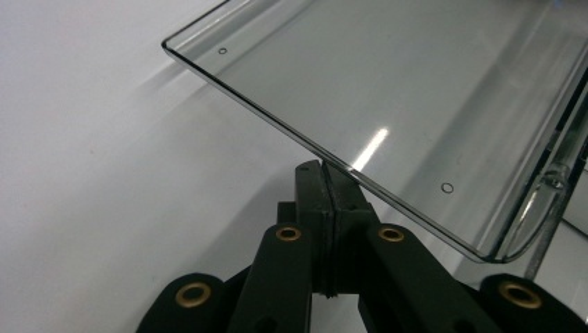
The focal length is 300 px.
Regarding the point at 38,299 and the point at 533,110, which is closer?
the point at 38,299

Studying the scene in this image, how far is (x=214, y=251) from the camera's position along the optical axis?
107mm

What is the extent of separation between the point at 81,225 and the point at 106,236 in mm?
10

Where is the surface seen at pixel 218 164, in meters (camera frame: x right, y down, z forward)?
(-0.030, -0.001, 0.121)

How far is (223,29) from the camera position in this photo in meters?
0.150

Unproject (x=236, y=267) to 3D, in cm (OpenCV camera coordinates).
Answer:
(-2.0, 3.6, 10.5)

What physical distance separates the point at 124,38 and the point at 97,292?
4.47 inches

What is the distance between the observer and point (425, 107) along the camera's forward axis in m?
0.130

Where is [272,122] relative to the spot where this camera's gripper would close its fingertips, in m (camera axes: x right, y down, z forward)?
(-0.019, -0.025, 0.017)

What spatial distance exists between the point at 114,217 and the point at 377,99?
120 mm

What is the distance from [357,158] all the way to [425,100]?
4.9cm

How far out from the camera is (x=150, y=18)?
0.150m

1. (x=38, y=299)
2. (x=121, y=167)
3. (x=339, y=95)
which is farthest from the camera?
(x=339, y=95)

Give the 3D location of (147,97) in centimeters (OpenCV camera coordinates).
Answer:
(-6.3, -3.0, 13.1)

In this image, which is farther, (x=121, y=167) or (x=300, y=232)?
(x=121, y=167)

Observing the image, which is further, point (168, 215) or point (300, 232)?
point (168, 215)

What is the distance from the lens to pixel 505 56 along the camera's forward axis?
157 mm

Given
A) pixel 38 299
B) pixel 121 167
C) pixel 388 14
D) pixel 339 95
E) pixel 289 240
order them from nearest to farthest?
1. pixel 289 240
2. pixel 38 299
3. pixel 121 167
4. pixel 339 95
5. pixel 388 14

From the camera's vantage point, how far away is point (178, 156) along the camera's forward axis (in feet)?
0.396

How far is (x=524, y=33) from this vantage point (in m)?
0.167

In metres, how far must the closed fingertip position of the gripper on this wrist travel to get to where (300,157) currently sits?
0.016

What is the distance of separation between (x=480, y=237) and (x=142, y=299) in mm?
114

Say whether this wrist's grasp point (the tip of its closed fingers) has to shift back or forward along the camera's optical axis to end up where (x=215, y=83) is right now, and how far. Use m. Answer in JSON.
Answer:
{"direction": "forward", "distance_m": 0.024}

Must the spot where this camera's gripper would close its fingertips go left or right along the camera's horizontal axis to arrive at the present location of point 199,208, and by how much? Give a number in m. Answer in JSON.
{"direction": "left", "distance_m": 0.046}

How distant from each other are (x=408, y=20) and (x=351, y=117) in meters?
0.075

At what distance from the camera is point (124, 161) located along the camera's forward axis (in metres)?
0.118

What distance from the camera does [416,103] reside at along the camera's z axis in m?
0.131
